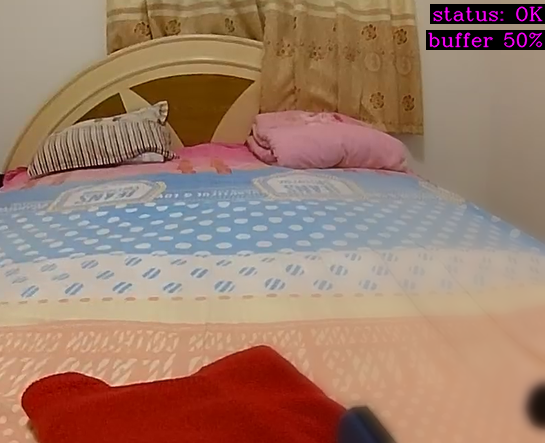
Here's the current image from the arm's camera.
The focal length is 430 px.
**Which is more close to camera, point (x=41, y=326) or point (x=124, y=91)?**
Point (x=41, y=326)

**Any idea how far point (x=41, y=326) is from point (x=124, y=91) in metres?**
1.611 m

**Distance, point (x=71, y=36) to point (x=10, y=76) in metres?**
0.383 m

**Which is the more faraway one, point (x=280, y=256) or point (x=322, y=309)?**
Point (x=280, y=256)

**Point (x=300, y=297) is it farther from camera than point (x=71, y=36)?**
No

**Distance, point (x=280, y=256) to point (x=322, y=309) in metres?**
0.184 m

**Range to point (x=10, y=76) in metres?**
1.761 m

